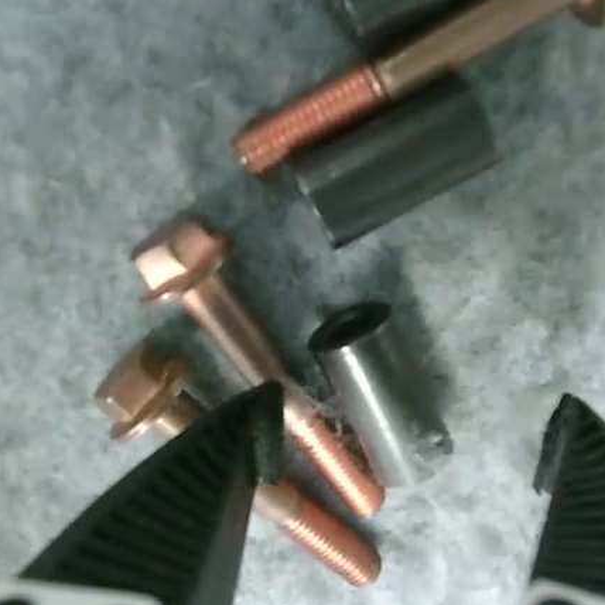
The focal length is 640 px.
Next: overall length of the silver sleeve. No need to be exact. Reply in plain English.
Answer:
In real life, the silver sleeve is about 0.04 m long.
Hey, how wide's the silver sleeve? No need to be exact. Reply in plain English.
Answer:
The silver sleeve is roughly 0.02 m across.
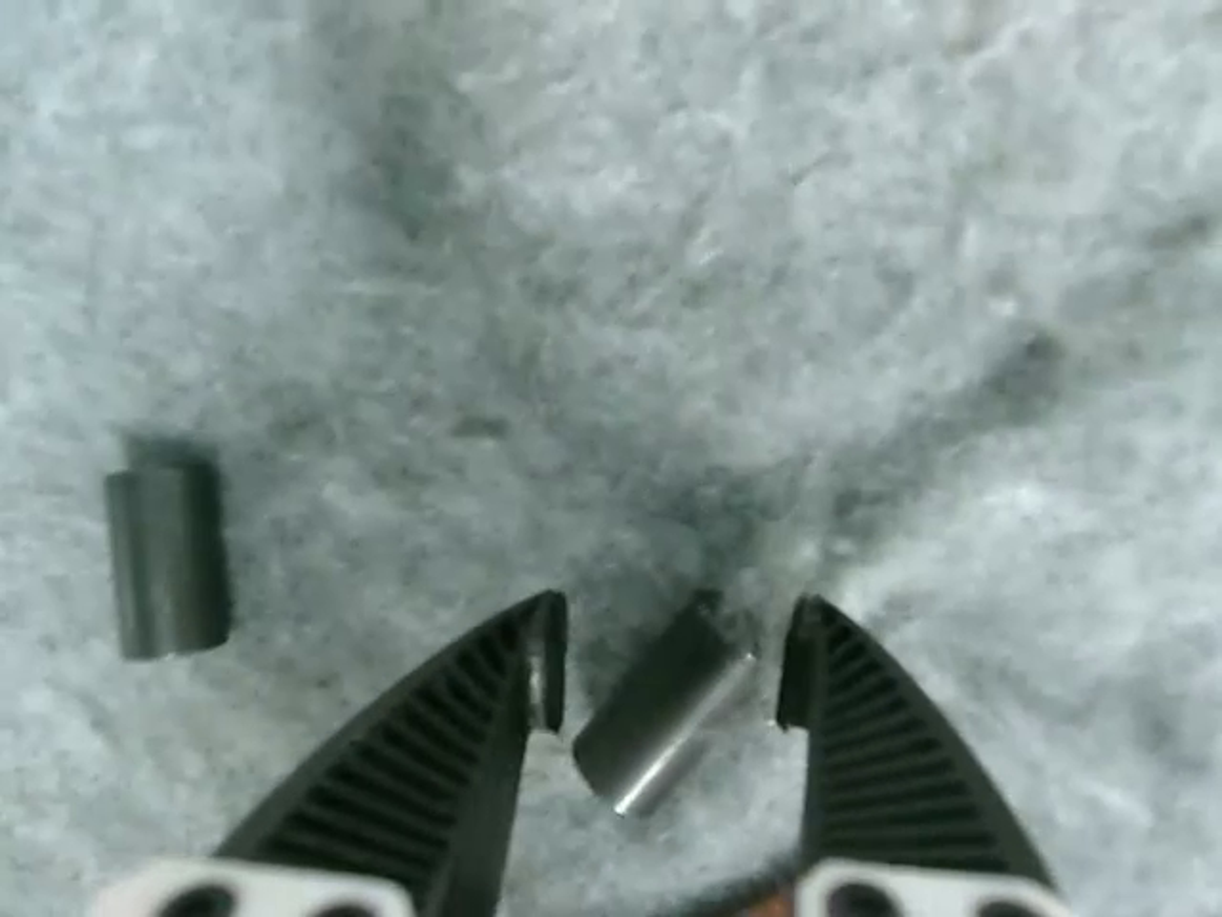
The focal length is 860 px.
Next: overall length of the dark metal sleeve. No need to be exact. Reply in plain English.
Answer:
In real life, the dark metal sleeve is about 0.03 m long.
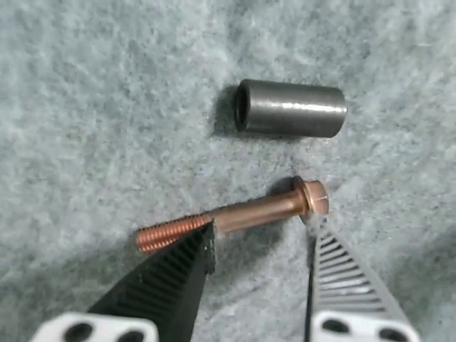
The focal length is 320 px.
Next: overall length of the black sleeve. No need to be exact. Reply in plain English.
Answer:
In real life, the black sleeve is about 0.04 m long.
